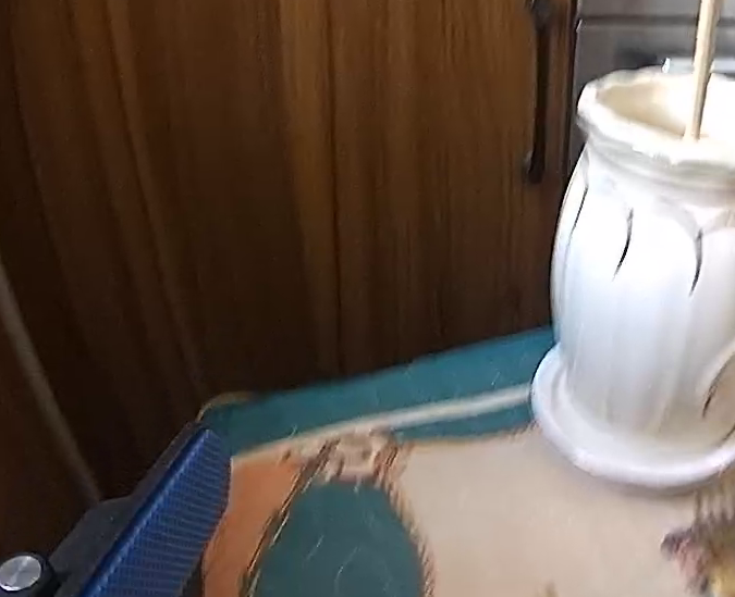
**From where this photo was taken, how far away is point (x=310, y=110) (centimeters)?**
I'd say 46.3 cm.

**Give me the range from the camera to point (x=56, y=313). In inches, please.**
20.2 in.

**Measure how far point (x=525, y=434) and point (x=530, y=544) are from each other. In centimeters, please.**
About 5.9 cm.

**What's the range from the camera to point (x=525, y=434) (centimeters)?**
That's 28.7 cm.

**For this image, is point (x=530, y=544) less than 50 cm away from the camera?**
Yes.

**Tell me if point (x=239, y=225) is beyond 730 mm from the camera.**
No.

